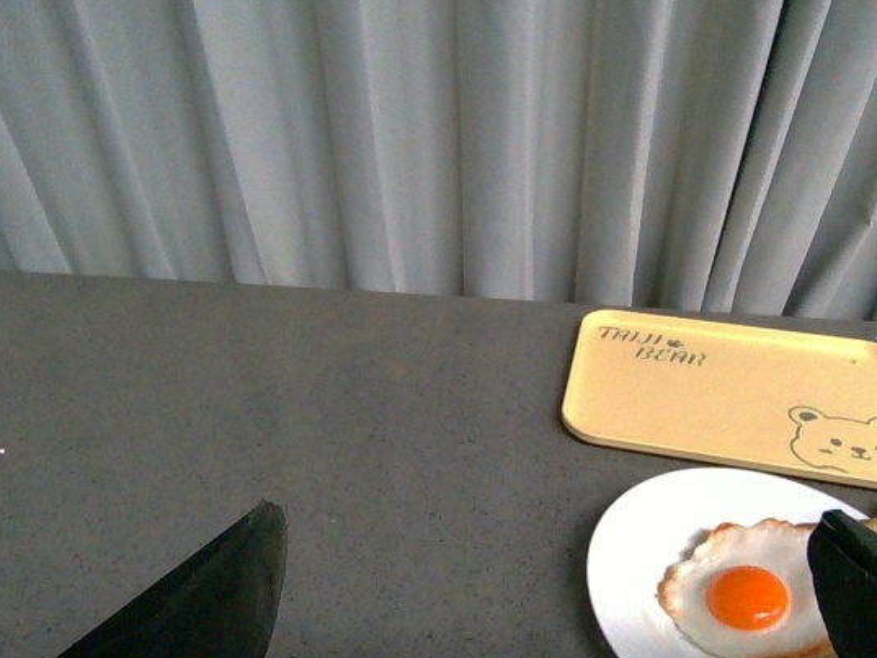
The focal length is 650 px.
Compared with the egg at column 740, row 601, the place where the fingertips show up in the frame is higher.
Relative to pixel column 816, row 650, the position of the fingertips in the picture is higher.
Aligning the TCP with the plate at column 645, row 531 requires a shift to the right.
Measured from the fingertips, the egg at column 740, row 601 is 11.8 inches away.
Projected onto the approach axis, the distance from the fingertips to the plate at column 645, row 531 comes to 9.2 inches.
